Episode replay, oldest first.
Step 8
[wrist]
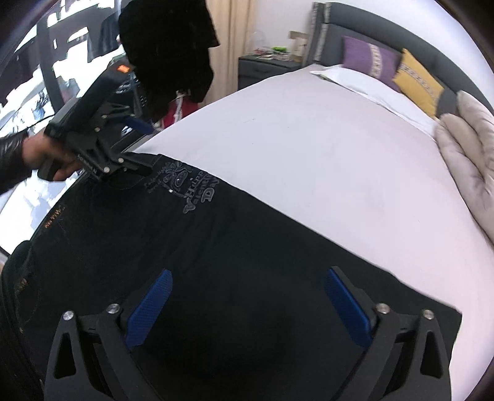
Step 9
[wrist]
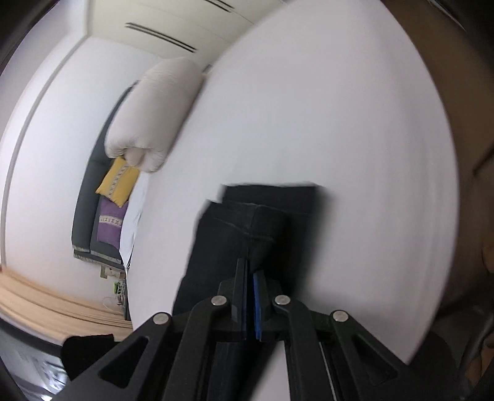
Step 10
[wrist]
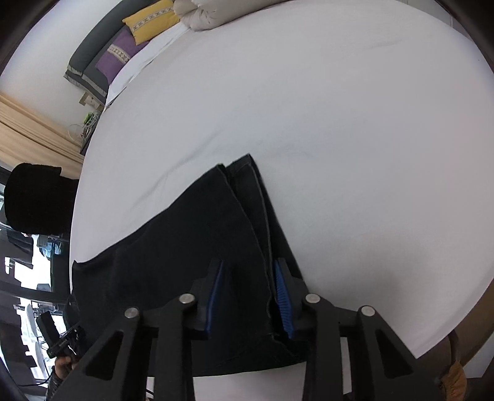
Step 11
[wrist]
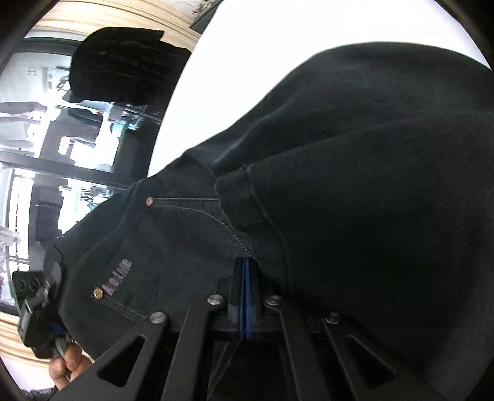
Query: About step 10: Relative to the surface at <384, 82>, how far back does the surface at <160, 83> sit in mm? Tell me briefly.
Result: Roughly 351 millimetres farther from the camera.
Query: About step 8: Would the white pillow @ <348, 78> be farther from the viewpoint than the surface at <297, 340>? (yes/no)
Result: Yes.
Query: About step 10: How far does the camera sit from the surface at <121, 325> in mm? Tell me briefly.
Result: About 59 millimetres.
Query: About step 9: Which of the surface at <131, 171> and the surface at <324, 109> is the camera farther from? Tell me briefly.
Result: the surface at <131, 171>
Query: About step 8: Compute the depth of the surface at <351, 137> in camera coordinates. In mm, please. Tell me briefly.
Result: 463 millimetres or so.
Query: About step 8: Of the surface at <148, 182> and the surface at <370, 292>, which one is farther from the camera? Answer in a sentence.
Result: That's the surface at <148, 182>.
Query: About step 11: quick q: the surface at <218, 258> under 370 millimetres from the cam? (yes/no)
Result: Yes.
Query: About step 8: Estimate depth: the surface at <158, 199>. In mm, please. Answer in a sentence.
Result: The camera is 289 millimetres from the surface at <158, 199>.
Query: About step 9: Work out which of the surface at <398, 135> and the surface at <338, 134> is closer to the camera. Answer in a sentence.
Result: It looks like the surface at <398, 135> is nearer.
